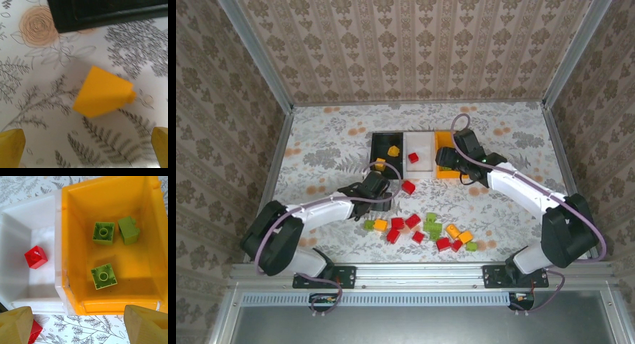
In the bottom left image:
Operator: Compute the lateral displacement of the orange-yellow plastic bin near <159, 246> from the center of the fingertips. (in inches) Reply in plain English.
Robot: It's 3.5 inches to the right.
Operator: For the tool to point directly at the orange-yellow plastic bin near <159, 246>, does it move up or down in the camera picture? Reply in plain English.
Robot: Move the hand up.
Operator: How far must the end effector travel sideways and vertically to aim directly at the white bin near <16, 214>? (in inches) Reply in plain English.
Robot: Slide 4.1 inches to the left and 1.7 inches up.
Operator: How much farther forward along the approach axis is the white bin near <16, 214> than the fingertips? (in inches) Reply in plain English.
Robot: The white bin near <16, 214> is 7.0 inches ahead.
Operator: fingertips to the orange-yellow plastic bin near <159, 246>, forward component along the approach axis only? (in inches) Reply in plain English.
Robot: 2.7 inches.
